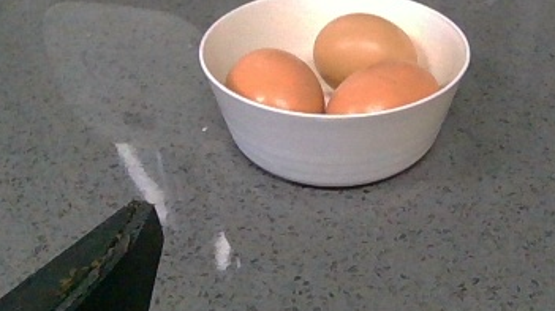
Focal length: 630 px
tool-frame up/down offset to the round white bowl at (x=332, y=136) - down 68 mm
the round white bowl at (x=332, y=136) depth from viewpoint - 239 mm
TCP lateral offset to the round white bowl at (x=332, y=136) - left 16 mm
